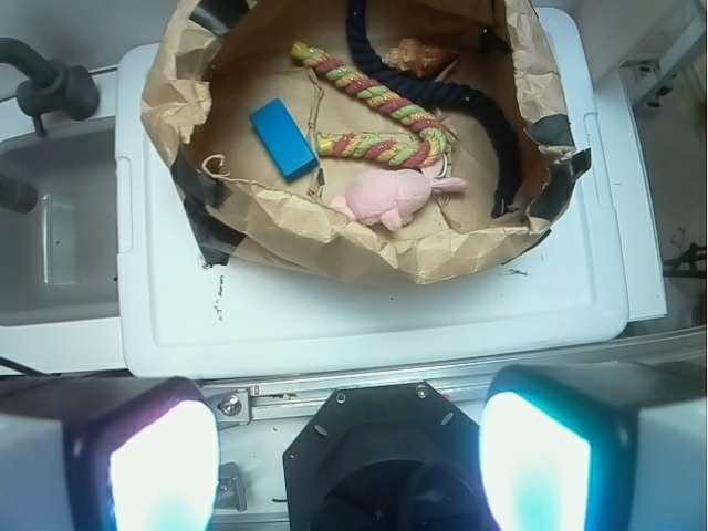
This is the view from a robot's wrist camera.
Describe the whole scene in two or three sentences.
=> An open brown paper bag with crumpled edges rests on a white plastic lid, holding a blue block, a pink plush toy, a multicoloured twisted rope, a dark rope and a brown shell-like object. A grey sink with a dark tap is to the left. Two gripper fingers with brightly glowing tips show at the bottom of the view.
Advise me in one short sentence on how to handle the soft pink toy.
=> Grip it gently around the middle of its body and lift it slowly.
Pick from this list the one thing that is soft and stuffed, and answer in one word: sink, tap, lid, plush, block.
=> Plush
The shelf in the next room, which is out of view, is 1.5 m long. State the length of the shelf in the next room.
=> 1.5 m
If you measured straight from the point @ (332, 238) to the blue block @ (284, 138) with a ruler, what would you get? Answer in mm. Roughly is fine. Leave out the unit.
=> 136
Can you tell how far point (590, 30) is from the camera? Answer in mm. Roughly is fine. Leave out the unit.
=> 297
